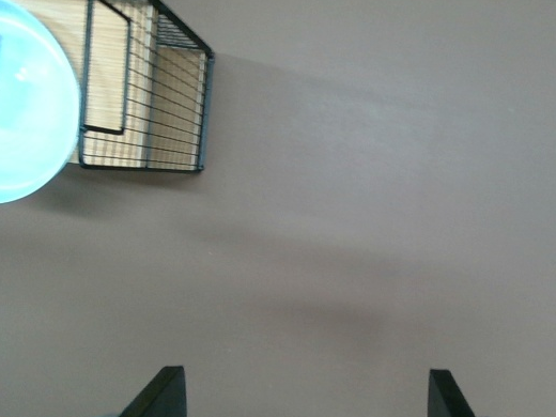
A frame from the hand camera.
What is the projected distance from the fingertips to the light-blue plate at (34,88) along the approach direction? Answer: I'd say 23.8cm.
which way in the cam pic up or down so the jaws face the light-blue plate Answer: Up in the wrist-cam view.
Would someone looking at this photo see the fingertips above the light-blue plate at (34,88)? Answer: No.
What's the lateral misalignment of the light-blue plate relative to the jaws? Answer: That's 26.7cm left.
